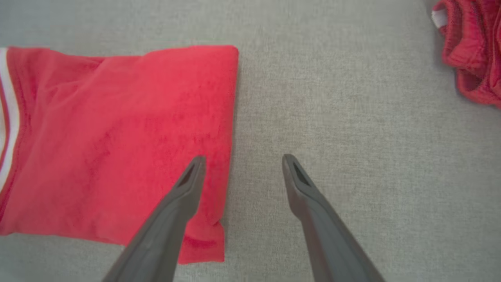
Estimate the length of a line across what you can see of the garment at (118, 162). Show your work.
True size: about 14.9 cm
Endpoints: (118, 56), (118, 243)
Apparent size = 243 - 56 = 187 px
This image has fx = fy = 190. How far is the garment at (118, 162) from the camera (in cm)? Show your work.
Distance from the camera = focal length * true size / apparent size = 190 * 14.9 / 187 = 15.1 cm
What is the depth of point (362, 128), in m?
0.154
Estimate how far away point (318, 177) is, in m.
0.150
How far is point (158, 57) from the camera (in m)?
0.152
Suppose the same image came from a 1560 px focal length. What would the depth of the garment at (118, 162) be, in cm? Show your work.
Distance from the camera = focal length * true size / apparent size = 1560 * 14.9 / 187 = 124.3 cm
